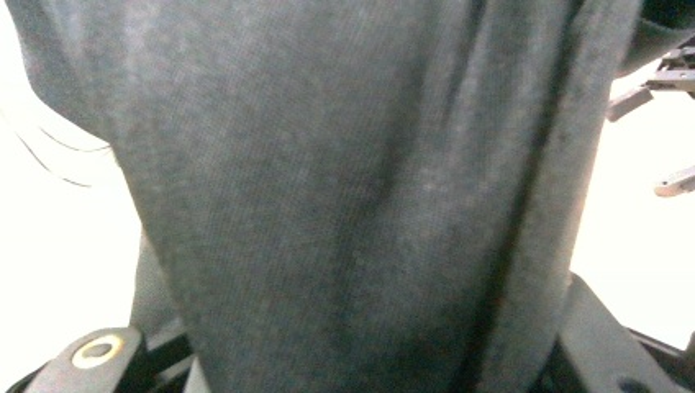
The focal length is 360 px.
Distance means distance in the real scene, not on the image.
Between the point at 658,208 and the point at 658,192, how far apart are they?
2.3 centimetres

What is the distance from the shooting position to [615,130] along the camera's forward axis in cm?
37.5

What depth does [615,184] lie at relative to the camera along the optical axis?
1.097 ft

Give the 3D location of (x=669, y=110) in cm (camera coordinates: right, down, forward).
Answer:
(33.5, -9.0, 36.8)

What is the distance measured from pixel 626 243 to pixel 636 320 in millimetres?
67

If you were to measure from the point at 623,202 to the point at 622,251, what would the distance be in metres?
0.054

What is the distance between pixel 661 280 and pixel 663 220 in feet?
0.202

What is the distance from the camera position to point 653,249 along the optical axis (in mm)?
288

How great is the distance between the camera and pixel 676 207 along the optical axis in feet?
1.006

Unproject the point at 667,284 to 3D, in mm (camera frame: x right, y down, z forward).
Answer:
(245, 67, 270)

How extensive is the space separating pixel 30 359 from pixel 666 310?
49.5 centimetres

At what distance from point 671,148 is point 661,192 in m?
0.081

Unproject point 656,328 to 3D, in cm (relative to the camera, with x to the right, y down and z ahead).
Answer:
(22.3, 9.5, 25.6)

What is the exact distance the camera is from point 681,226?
0.294m

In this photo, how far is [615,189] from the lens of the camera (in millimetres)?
331

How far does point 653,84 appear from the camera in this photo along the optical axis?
328 millimetres

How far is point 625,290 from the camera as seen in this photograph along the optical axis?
0.900 feet

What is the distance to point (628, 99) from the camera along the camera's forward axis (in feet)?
1.126
